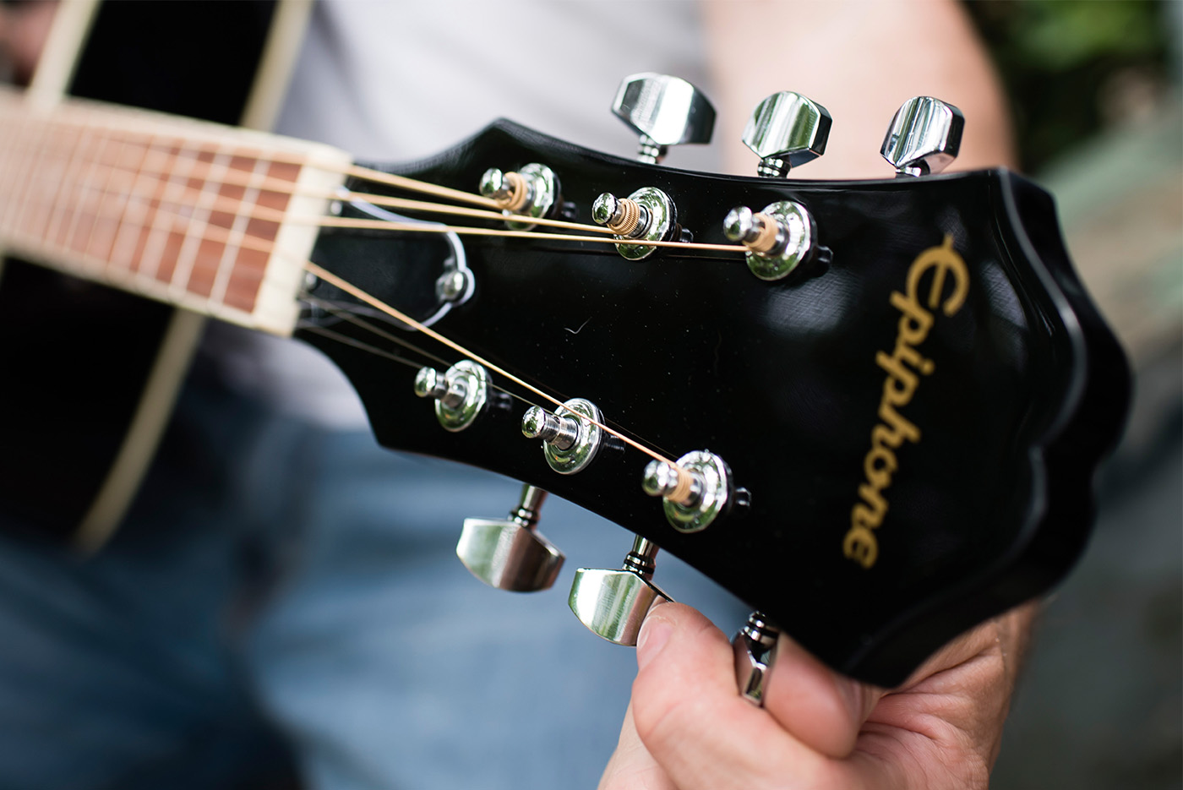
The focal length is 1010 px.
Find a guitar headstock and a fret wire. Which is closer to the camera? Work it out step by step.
Guitar headstock: pixel (755, 373), depth ≈ 19.7 cm
Fret wire: pixel (237, 236), depth ≈ 30.5 cm
Comparison: 19.7 < 30.5
Closer to the camera: guitar headstock
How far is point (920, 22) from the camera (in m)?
0.318
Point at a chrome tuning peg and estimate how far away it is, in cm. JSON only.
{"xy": [618, 595], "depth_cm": 21.0}
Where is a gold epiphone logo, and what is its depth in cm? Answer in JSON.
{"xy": [902, 389], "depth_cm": 17.4}
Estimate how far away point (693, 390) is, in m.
0.204
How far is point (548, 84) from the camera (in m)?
0.388
